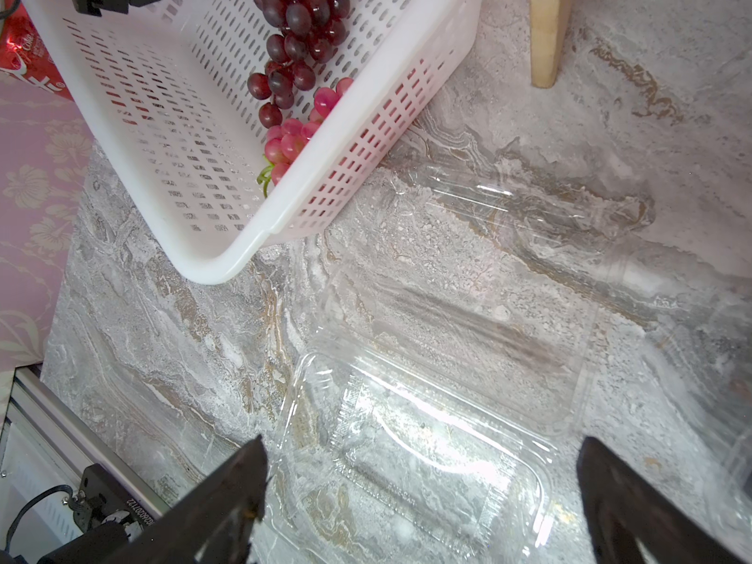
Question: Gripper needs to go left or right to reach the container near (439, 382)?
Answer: right

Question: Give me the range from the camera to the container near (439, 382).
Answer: 9.4 inches

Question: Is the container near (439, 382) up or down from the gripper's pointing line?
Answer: down

